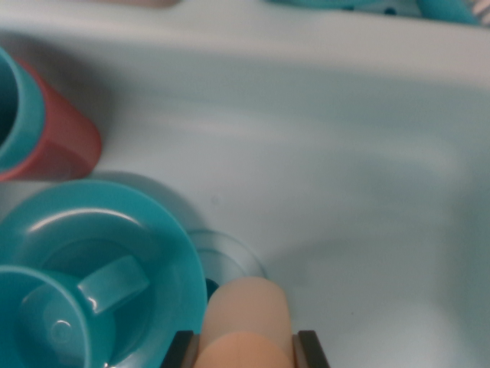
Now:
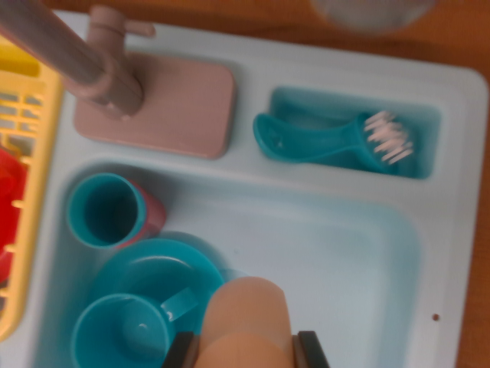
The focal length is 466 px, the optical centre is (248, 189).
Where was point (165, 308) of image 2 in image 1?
[86, 290]
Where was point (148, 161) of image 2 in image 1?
[42, 16]
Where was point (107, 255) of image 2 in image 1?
[7, 210]
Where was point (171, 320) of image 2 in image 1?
[97, 310]
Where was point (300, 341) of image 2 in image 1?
on the gripper
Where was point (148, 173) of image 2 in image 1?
[58, 58]
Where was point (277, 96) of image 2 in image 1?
out of view
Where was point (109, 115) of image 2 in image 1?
out of view
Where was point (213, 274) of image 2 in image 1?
[177, 237]
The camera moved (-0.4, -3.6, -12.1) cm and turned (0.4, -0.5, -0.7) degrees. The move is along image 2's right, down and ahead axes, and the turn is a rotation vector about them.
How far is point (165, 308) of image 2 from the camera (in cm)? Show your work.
Match in image 1: (86, 290)
Lens distortion: small
With the camera's turn undone = (86, 290) rotated by (-0.4, 0.5, 0.7) degrees = (89, 291)
Parallax in x = 89 - 165 = -76 px
Pixels from centre = 89 - 248 = -159 px
Depth = (focal length * move right - pixels from centre * move ahead) / parallax = (466 * (-0.4) - (-159) * (-12.1)) / (-76) = (-186.4 - 1923.9) / (-76) = -2110.3 / (-76) = 27.8 cm
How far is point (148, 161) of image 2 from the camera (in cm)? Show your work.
Match in image 1: (42, 16)
Lens distortion: small
With the camera's turn undone = (42, 16) rotated by (-0.4, 0.5, 0.7) degrees = (49, 18)
Parallax in y = 18 - 161 = -143 px
Pixels from centre = 18 - 189 = -171 px
Depth = (focal length * move down - pixels from centre * move ahead) / parallax = (466 * (-3.6) - (-171) * (-12.1)) / (-143) = (-1677.6 - 2069.1) / (-143) = -3746.7 / (-143) = 26.2 cm
